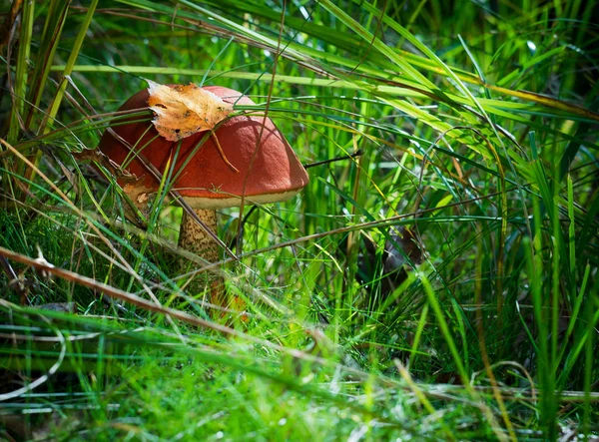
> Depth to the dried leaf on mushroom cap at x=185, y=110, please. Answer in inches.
18.3
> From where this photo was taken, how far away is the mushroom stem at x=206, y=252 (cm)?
52.4
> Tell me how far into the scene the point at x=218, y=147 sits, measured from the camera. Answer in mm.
467
